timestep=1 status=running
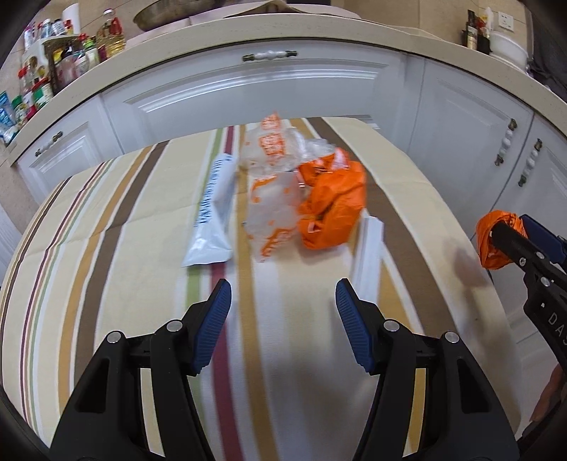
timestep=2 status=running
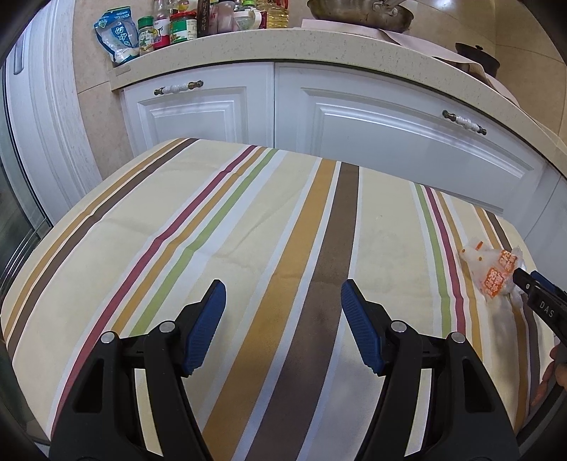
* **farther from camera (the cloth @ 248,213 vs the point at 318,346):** The cloth @ 248,213
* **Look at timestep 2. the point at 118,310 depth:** 5.8 inches
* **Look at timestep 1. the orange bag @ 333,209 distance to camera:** 5.6 inches
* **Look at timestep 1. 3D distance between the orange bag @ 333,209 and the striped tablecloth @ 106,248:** 9.4 inches
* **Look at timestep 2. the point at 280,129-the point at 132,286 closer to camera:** The point at 132,286
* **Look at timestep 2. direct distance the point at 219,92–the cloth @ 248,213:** 11.8 inches
